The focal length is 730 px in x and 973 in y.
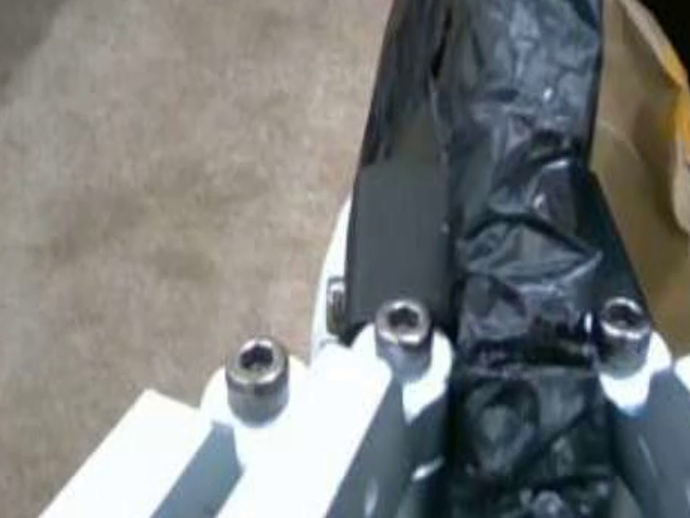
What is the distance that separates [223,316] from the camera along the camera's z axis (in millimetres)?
714

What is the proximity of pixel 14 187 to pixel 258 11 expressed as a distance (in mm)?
358

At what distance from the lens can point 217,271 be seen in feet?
2.421

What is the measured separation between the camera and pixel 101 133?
79.7 centimetres

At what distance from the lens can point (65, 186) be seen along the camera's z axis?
755 mm

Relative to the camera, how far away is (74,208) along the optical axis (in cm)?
74.2

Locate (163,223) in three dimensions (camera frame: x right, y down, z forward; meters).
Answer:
(-0.181, -0.029, 0.755)

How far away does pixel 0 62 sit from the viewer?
32.26 inches

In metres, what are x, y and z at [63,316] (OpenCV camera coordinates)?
(-0.252, 0.037, 0.683)

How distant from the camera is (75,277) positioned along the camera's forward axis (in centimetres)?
70.4

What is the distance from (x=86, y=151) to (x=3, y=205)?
9.1cm

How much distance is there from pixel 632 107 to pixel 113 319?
0.578 metres

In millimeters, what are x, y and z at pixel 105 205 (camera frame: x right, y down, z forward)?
(-239, -42, 752)

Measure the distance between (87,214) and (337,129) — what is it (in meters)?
0.290

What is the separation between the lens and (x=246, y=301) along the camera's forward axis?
0.726 metres

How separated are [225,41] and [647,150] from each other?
2.536ft

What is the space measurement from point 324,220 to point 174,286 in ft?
0.547

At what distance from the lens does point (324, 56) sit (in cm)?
93.7
